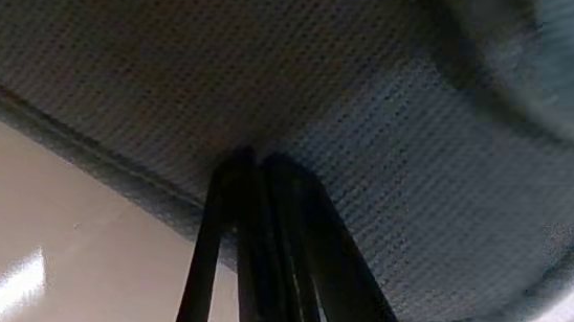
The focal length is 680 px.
- estimated depth of the surface at (566, 189) (inches): 7.3
- true distance the surface at (173, 159) to the surface at (171, 188) (inches): 0.3
- estimated depth of the surface at (171, 188) (inches): 6.3
- estimated depth of the surface at (381, 213) (inches): 6.9
